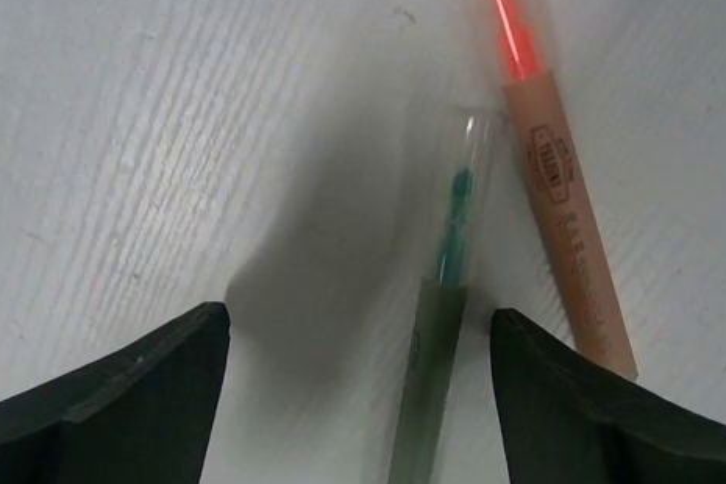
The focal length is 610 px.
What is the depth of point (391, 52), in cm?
13.1
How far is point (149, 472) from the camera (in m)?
0.101
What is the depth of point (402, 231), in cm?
14.3
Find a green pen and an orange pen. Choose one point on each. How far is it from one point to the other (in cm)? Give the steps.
Green pen: pixel (462, 160), depth ~ 13.7 cm
Orange pen: pixel (559, 195), depth ~ 13.5 cm
Gap in the image plane ~ 2.3 cm
Depth gap = 13.7 - 13.5 = 0.2 cm
Straight-line distance = sqrt(gap in the image plane**2 + depth gap**2) = sqrt(2.3**2 + 0.2**2) = 2.3 cm
